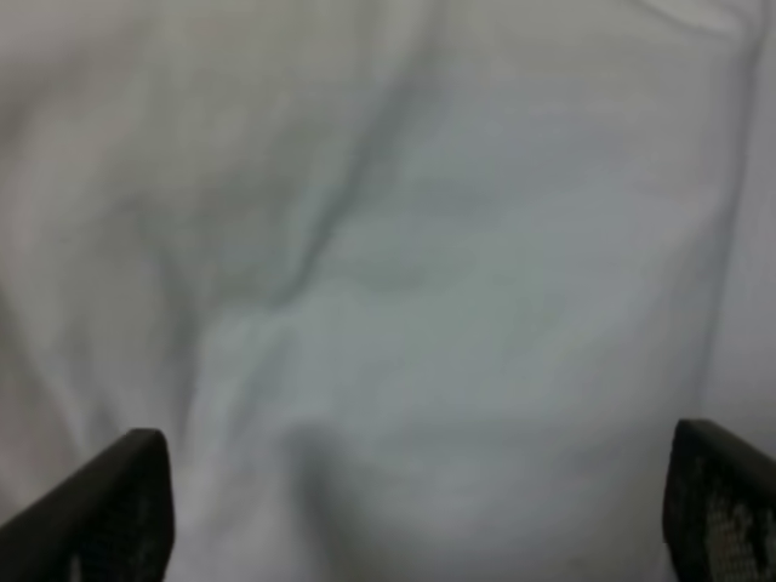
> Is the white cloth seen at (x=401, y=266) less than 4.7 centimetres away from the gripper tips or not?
No.
